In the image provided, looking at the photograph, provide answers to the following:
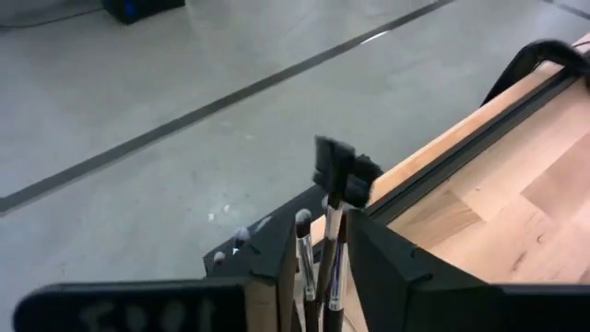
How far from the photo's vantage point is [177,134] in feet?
4.71

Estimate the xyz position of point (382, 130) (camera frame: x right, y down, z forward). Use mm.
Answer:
(410, -186, 1449)

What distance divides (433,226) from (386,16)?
2117 mm

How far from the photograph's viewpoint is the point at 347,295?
238 millimetres

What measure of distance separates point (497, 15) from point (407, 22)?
0.64 m

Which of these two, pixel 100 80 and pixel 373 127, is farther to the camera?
pixel 100 80

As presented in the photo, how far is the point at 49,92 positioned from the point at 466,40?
8.030ft

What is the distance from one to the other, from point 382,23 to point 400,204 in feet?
6.62

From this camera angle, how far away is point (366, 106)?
5.058 ft

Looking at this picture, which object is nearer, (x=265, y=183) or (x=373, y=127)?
(x=265, y=183)

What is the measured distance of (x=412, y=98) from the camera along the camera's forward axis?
5.154ft

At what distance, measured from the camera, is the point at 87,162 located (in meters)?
1.34

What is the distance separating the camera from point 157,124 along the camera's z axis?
1465 millimetres

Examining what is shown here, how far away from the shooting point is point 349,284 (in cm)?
24.2

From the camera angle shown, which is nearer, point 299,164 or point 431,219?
point 431,219

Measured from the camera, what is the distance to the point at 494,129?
32.7cm

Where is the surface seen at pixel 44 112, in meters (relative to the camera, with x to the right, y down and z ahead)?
(-1.288, -0.284, 1.504)

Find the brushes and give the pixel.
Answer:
[332,231]
